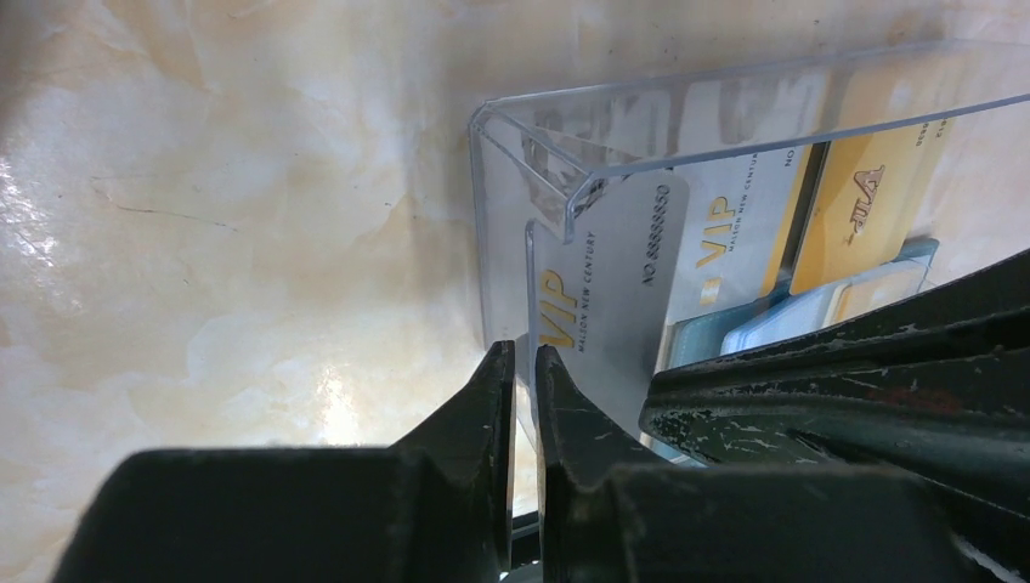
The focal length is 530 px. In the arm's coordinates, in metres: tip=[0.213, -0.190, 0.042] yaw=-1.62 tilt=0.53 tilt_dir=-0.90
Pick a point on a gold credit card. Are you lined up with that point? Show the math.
Gold credit card: pixel (877, 167)
Where the gripper would land: (489, 311)
Offset right in the image: about 0.153 m
Offset up in the image: about 0.034 m
Image right, in the arm's axes = (cos(yaw), sin(yaw)) = (cos(-1.62), sin(-1.62)) = (-0.049, -0.999)
Image up, in the arm's axes = (-sin(yaw), cos(yaw)) = (0.999, -0.049)
Move = offset right * image right + offset up * image up = 0.153 * (-0.049, -0.999) + 0.034 * (0.999, -0.049) = (0.026, -0.155) m
Goal = tip + move = (0.213, -0.190) + (0.026, -0.155) = (0.239, -0.345) m
Distance to move = sqrt(0.026^2 + (-0.155)^2) = 0.157 m
Lined up (within 0.02 m)? 0.157 >= 0.02, so no
